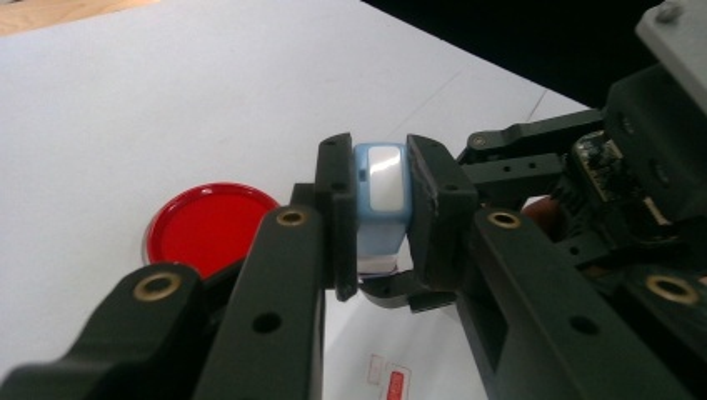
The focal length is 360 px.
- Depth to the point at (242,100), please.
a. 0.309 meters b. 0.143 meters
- a.
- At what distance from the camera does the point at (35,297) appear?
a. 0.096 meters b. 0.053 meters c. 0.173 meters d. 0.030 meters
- c.
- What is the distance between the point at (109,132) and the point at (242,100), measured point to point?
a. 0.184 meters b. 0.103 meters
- b.
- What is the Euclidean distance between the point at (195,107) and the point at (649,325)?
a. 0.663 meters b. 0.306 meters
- b.
